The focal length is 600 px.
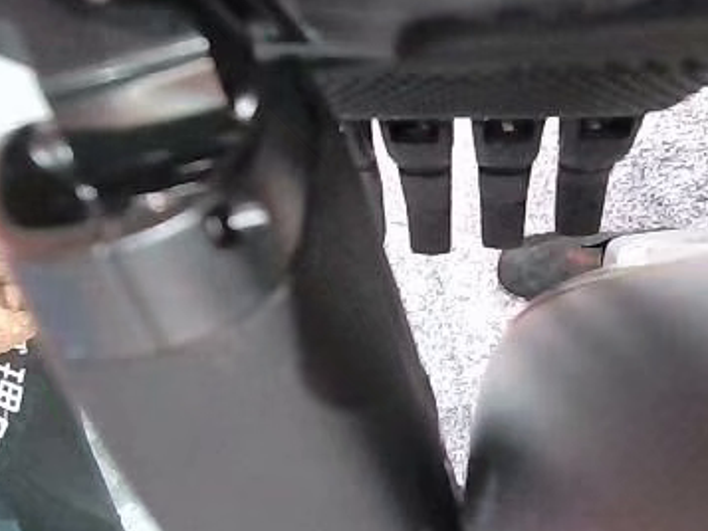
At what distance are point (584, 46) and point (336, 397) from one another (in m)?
0.042

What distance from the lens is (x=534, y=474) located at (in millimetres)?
76

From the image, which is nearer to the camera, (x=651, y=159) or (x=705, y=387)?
(x=705, y=387)

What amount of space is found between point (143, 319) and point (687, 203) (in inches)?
23.55

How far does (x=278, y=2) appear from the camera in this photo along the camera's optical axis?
5.4 cm

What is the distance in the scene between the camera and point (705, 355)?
0.075 m

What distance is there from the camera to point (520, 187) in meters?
0.126

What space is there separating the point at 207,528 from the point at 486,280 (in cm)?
57.2

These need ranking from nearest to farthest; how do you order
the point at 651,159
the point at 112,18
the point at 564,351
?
the point at 112,18 → the point at 564,351 → the point at 651,159

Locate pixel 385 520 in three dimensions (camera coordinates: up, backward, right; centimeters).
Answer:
(-3.0, -7.1, 0.4)

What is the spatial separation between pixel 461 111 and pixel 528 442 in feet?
0.150

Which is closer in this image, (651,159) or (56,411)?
(56,411)

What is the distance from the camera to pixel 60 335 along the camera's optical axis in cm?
5.7

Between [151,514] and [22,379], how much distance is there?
0.334 meters

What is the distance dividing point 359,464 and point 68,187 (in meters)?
0.039

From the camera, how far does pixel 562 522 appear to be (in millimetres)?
69

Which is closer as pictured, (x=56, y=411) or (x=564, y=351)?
(x=564, y=351)

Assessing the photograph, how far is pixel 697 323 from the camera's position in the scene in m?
0.080

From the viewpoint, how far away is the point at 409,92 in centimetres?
6.9

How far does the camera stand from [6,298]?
0.328 m

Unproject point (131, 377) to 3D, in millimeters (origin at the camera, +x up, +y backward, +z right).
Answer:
(-10, -58, -20)

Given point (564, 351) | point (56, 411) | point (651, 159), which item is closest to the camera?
point (564, 351)

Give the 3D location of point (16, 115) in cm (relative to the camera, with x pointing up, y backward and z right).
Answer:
(7.8, -34.9, -17.2)
